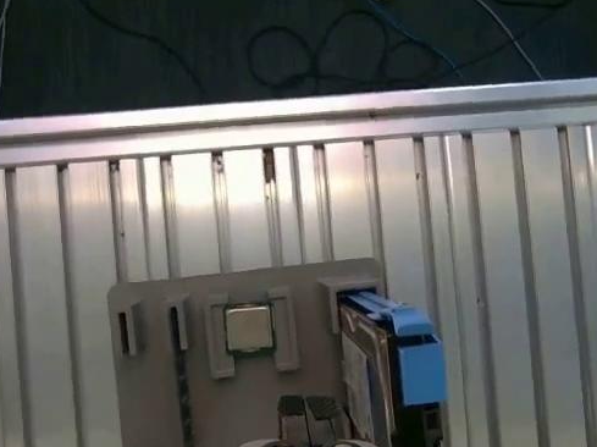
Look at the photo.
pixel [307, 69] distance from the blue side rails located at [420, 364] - 112.2 cm
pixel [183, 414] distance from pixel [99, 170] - 19.5 cm
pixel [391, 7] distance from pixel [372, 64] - 15.7 cm
